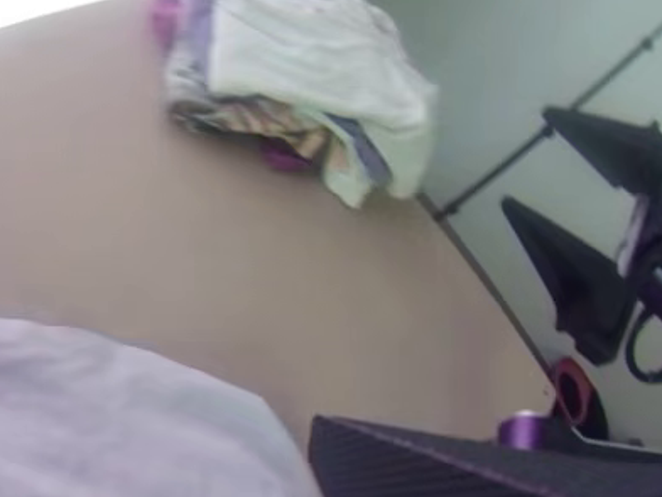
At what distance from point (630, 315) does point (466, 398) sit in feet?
1.174

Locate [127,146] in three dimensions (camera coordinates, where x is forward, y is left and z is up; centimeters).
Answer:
(52.6, 19.0, 10.0)

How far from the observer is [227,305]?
50.2 centimetres

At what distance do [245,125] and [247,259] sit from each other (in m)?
0.142

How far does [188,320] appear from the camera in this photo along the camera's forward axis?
47.1 centimetres

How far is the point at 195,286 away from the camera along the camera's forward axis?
491 mm

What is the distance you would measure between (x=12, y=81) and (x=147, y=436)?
1.198 ft

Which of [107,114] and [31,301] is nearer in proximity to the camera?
[31,301]

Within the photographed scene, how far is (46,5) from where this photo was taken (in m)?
0.772

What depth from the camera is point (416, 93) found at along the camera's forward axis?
0.644 m

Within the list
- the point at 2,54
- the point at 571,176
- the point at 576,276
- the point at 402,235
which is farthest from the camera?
the point at 571,176

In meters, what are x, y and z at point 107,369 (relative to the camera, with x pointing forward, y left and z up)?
(0.375, 0.153, -0.084)

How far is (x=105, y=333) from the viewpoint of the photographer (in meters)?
0.419

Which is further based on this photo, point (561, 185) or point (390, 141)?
point (561, 185)

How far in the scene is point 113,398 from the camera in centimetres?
36.6

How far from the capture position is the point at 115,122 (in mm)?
532

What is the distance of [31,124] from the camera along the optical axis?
473mm

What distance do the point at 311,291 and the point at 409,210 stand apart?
0.745 ft

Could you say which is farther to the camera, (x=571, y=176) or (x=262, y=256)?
(x=571, y=176)

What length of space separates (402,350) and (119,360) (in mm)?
320

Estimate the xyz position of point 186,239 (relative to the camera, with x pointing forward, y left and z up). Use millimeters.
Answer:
(512, 129, 9)

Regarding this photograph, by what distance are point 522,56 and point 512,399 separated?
95.2 centimetres

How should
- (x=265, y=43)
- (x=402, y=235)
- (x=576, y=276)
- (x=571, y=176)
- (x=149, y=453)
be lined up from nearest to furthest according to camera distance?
(x=576, y=276), (x=149, y=453), (x=265, y=43), (x=402, y=235), (x=571, y=176)
